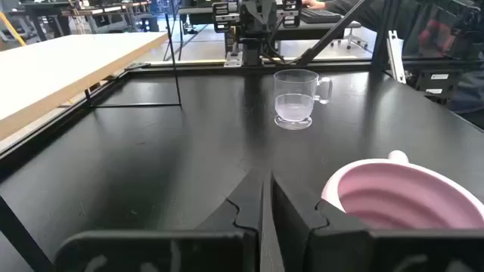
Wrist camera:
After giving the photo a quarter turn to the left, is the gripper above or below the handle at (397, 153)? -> Below.
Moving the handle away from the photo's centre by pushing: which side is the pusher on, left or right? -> Left.
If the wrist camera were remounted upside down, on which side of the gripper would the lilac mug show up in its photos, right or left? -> Left.
